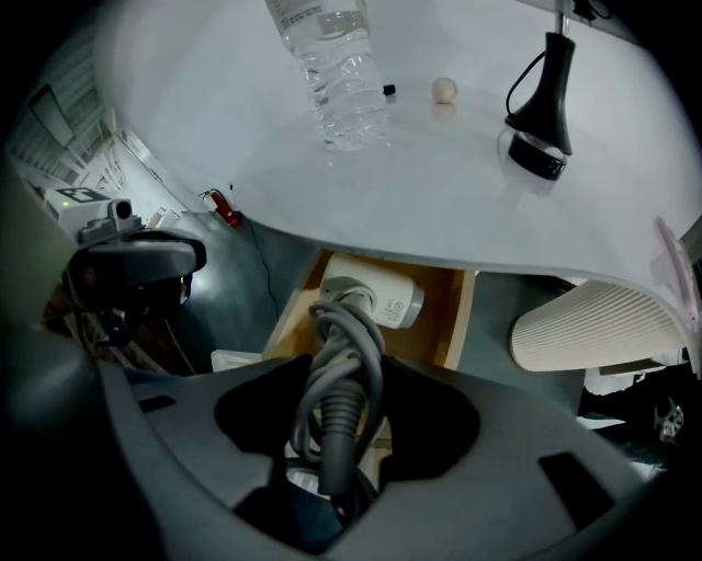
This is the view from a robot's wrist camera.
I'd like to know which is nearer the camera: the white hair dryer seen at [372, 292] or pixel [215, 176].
When the white hair dryer seen at [372, 292] and pixel [215, 176] are compared by distance to the camera, the closer is the white hair dryer seen at [372, 292].
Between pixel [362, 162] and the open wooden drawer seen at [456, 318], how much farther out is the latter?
Seen from the camera, the open wooden drawer seen at [456, 318] lies further off than pixel [362, 162] by about 5.0 cm.
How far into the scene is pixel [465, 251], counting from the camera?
In this image, the depth of pixel [465, 251] is roughly 6.5 cm.
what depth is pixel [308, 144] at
As far as I can tell, pixel [308, 144] is 17.3 cm from the camera.
